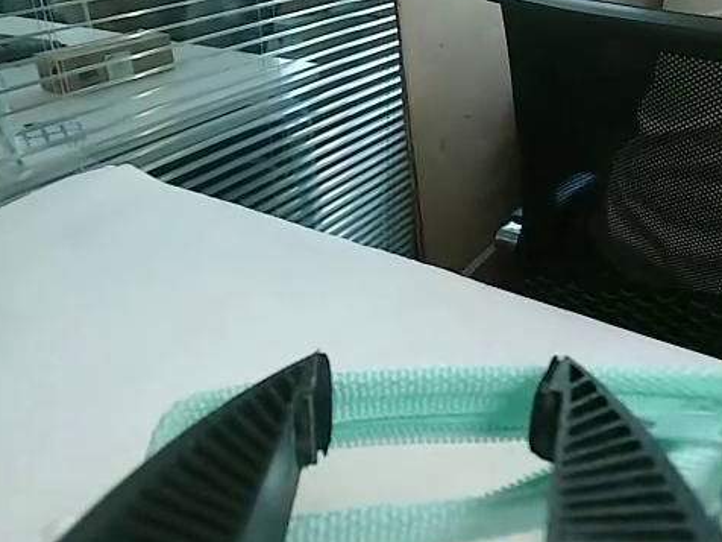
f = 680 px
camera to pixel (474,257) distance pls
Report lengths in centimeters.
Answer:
166.0 centimeters
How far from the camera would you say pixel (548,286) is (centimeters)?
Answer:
87.6 centimeters
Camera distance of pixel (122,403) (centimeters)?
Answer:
44.5 centimeters
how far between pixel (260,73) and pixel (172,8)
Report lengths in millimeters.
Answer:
190 millimeters
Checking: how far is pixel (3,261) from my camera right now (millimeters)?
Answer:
609 millimeters
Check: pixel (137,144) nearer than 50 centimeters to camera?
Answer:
No
